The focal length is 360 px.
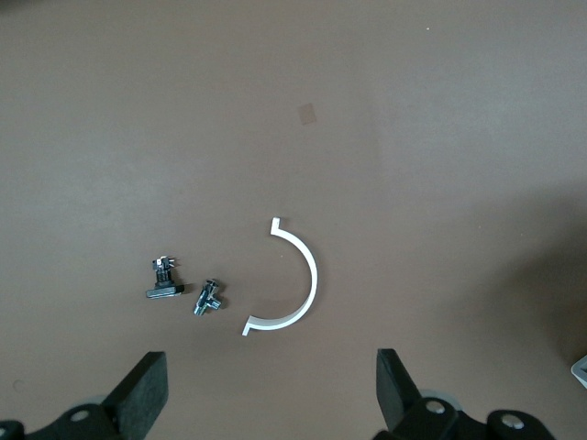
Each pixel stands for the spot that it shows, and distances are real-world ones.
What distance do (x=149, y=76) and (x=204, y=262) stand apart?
307mm

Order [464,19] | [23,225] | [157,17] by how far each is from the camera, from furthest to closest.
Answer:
[23,225]
[157,17]
[464,19]

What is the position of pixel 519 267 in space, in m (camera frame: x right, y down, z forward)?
(0.340, 0.066, 0.537)

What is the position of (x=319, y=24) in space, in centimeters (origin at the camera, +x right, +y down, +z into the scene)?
(3.5, -29.9, 52.8)

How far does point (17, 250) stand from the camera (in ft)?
1.976

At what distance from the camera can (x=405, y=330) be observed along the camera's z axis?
561 mm

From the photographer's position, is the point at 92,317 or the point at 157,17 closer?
the point at 157,17

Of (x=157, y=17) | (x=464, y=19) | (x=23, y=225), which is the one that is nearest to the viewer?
(x=464, y=19)

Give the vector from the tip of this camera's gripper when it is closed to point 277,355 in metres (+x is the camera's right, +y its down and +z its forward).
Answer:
(-0.021, 0.153, 0.418)

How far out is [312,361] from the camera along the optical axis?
578 mm

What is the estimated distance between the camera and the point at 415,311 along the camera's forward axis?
0.557m

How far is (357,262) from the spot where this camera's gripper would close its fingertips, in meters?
0.407

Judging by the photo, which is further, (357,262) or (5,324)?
(5,324)

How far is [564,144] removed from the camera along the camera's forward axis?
20.29 inches

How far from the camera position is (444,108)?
1.723 ft

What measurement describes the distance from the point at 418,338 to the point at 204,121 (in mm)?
480

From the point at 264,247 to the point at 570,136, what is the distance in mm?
482

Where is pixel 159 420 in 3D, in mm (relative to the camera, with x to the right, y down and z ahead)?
(-238, 340, 611)

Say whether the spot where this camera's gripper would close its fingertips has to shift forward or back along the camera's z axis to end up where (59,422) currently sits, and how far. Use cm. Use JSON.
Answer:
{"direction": "back", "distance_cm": 6.2}

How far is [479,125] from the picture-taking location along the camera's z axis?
20.59 inches

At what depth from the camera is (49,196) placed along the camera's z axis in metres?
0.589

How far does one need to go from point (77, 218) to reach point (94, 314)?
16.6cm

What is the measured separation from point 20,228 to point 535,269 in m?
0.836

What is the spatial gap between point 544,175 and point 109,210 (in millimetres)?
680

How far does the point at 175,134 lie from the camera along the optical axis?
1.842 ft

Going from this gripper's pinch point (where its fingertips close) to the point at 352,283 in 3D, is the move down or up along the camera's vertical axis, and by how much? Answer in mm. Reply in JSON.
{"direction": "down", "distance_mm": 32}
